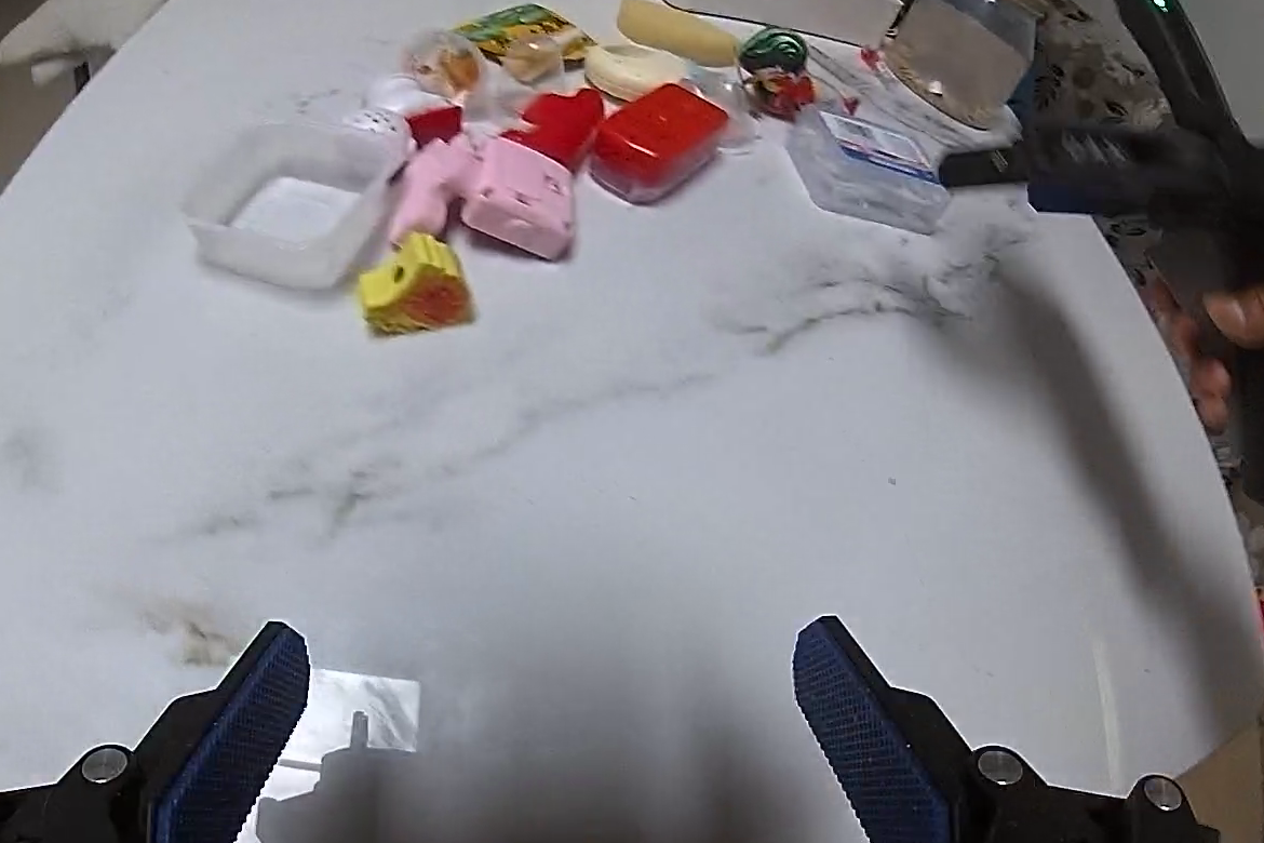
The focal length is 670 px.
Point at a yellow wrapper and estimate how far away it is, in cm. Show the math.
Location: (418, 286)
Opposite edges: (404, 239), (420, 332)
Size in pixels = √((420 - 404)² + (332 - 239)²) = 94 px
True size ≈ 3.3 cm
Distance from the camera = focal length × true size / size in pixels = 670 × 3.3 / 94 = 23.5 cm
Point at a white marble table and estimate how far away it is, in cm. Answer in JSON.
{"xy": [441, 489], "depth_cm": 20.2}
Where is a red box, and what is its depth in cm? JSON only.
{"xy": [658, 139], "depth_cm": 26.7}
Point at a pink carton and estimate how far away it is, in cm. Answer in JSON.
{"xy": [520, 192], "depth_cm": 23.6}
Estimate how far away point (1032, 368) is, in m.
0.296
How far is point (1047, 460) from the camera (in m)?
0.264
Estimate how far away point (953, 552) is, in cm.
22.6
